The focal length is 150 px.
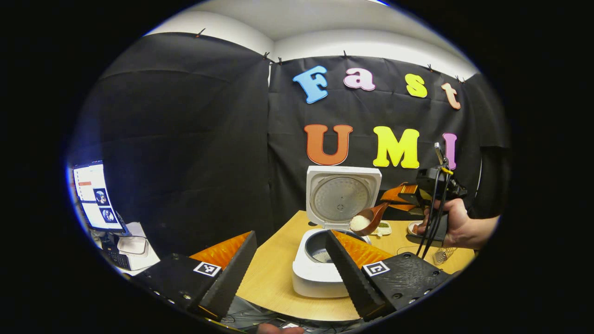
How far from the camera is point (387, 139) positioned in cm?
78.8

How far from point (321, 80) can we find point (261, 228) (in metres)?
1.243

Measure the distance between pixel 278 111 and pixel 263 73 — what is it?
37.4 centimetres

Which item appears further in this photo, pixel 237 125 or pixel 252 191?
pixel 252 191

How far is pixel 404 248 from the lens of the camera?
39.6 cm

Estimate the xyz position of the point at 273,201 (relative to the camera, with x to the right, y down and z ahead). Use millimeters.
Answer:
(-162, 271, 1016)

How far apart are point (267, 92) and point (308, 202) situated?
37.10 inches

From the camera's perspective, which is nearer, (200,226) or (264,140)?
(200,226)

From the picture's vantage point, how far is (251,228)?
0.870 meters

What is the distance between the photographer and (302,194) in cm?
96.6

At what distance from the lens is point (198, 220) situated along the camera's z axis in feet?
1.942

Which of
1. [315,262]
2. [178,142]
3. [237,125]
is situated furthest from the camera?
[237,125]

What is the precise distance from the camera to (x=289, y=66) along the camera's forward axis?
899 mm

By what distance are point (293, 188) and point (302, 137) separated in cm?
38.3

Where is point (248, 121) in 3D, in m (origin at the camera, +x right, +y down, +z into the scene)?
(-0.286, -0.319, 0.833)

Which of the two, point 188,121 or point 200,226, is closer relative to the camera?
point 188,121

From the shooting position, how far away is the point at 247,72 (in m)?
0.750

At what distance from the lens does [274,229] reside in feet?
3.423

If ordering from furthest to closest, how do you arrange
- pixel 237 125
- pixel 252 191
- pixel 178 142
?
pixel 252 191 > pixel 237 125 > pixel 178 142

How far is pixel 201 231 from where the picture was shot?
59.3 centimetres

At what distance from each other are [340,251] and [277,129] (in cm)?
95.8

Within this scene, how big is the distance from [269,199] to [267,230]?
0.902ft

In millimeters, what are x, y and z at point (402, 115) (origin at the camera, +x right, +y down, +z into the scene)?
(690, -383, 720)
